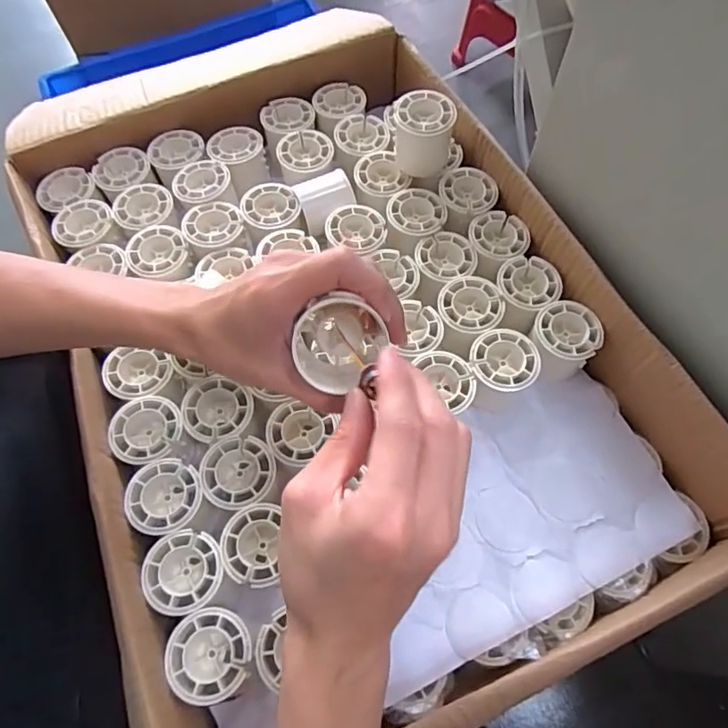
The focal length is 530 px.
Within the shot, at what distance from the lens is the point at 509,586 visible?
0.393 meters

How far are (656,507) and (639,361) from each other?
118 mm

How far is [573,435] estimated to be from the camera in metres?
0.451

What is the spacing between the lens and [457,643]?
38.1 cm

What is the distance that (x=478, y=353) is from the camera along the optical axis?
0.432m

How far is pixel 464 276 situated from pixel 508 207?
90 millimetres

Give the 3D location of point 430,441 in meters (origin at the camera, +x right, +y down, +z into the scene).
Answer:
(0.028, 0.033, 0.222)

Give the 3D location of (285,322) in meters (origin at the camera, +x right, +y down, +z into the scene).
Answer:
(-0.042, -0.022, 0.287)

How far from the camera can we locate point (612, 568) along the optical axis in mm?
399

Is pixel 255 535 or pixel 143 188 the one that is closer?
pixel 255 535

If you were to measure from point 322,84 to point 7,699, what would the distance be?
62.0cm

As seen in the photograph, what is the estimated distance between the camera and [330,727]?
0.748 ft

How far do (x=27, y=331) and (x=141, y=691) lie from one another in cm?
23.0

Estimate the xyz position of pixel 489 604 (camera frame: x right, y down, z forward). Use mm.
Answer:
(94, 179, 390)

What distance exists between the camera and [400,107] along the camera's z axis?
0.487 m

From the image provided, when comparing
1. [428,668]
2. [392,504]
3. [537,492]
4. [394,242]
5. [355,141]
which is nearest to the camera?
[392,504]

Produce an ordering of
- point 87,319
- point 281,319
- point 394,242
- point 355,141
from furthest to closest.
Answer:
point 355,141, point 394,242, point 87,319, point 281,319

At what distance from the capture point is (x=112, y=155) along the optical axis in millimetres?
540

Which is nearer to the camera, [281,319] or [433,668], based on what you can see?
[281,319]

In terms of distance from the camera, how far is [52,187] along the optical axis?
527 millimetres

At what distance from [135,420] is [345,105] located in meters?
0.387

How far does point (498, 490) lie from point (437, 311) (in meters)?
0.157

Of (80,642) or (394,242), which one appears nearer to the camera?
(80,642)
